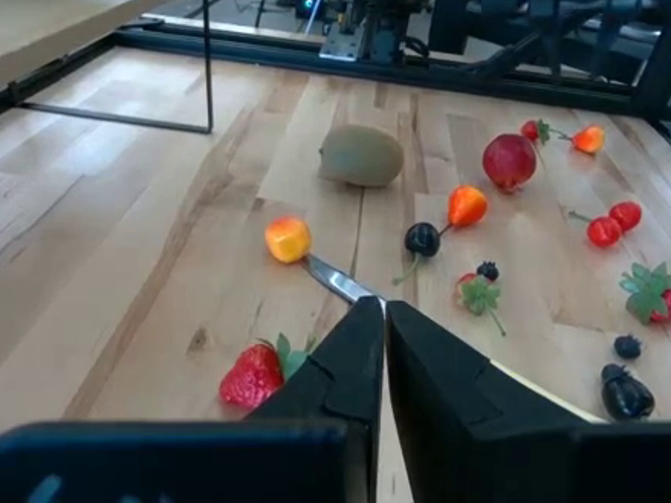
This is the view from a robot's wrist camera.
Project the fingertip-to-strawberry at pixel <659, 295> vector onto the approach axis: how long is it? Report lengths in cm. 19.3
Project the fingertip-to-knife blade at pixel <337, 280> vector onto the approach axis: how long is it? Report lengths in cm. 20.1
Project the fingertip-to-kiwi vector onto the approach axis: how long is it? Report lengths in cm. 31.8
